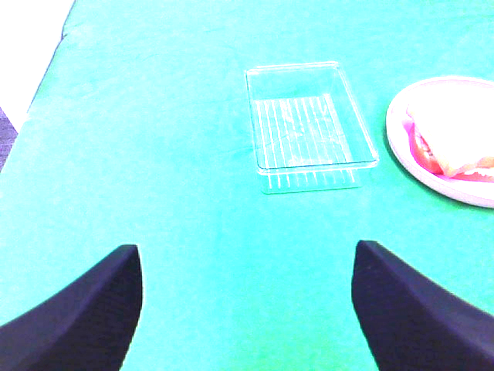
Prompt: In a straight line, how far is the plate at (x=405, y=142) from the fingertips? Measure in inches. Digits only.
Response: 16.6

